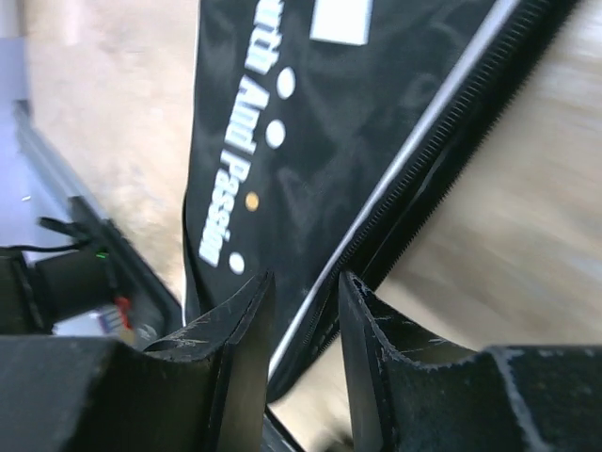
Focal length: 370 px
### farther from camera: the surface at (410, 111) or the surface at (124, 120)?
the surface at (124, 120)

### Can you tell me which is farther away, the surface at (587, 166) or the surface at (20, 208)?
the surface at (20, 208)

### From where this photo was taken, how far away is the surface at (301, 239)?
17.3 centimeters

### Distance from camera: which is greater, the surface at (381, 432) or the surface at (276, 47)?
the surface at (276, 47)

### How distant is the surface at (20, 208) from the surface at (381, 432)?
67.8 centimeters

### Q: distance between the surface at (301, 239) and the surface at (587, 166)?
11.0 centimeters

